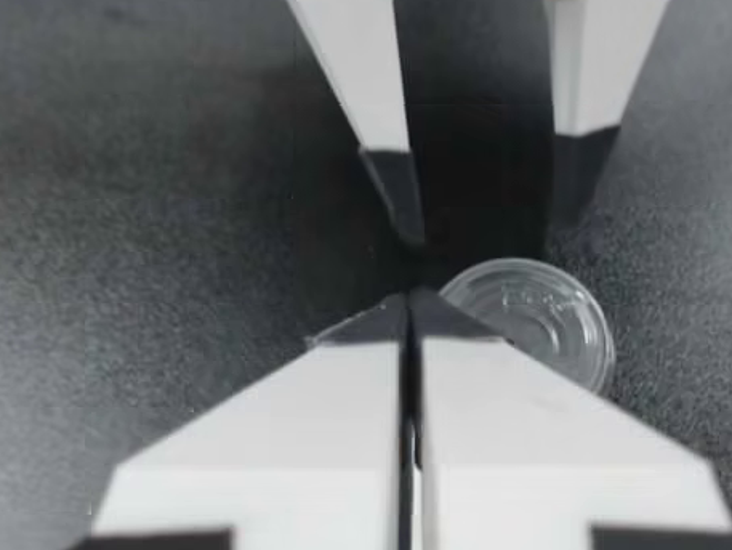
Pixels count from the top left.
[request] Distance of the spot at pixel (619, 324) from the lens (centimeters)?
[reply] 26.2 cm, roughly.
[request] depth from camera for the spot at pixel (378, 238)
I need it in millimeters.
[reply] Estimated at 276 mm.
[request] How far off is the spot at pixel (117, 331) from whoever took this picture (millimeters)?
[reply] Depth: 269 mm.
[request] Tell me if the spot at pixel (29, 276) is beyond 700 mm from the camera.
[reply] No.
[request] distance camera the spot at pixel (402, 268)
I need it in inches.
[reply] 10.7 in.
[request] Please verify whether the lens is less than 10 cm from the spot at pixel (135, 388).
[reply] No.
